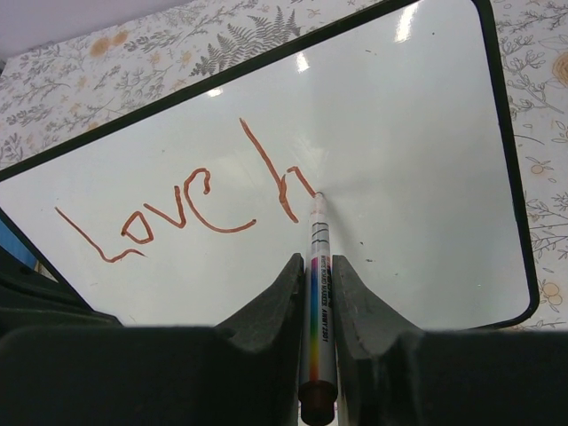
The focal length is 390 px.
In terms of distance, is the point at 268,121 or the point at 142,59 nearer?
the point at 268,121

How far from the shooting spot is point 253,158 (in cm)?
21.0

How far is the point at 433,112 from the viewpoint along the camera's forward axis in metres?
0.178

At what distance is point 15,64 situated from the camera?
730 millimetres

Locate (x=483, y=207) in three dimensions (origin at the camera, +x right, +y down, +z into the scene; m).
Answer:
(0.107, -0.003, 0.196)

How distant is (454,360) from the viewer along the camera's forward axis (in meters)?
0.031

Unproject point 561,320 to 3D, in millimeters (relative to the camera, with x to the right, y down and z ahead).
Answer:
(194, 76, 248)

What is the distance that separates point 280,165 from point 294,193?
18 millimetres

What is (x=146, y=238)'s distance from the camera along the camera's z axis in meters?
0.247

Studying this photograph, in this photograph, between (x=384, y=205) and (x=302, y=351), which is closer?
(x=302, y=351)

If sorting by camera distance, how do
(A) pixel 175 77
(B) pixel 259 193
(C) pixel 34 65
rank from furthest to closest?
1. (C) pixel 34 65
2. (A) pixel 175 77
3. (B) pixel 259 193

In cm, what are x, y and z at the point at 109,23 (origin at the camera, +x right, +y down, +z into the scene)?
(-27.9, -30.6, 64.8)

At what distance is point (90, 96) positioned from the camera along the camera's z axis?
1.947 feet

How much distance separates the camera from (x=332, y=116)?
192 mm

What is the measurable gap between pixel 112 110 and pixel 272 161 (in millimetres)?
433

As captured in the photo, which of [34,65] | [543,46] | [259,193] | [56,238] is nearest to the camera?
[259,193]

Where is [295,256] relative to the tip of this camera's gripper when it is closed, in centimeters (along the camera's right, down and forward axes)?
(-1.0, -0.4, -0.5)

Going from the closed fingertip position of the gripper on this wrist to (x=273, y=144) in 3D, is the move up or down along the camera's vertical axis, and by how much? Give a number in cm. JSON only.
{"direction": "up", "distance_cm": 5.6}

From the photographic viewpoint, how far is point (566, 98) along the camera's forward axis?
0.300 metres

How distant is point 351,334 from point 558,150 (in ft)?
1.009

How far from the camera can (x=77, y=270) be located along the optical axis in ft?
0.891

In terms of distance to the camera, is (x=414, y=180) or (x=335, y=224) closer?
(x=414, y=180)

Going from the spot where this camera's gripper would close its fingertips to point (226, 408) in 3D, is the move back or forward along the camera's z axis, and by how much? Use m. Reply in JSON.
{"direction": "back", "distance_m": 0.106}

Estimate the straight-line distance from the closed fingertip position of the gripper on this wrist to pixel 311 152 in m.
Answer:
0.075

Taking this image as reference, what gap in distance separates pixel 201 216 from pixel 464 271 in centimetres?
16.1

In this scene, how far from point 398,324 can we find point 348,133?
0.131 meters

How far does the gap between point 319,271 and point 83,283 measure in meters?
0.210
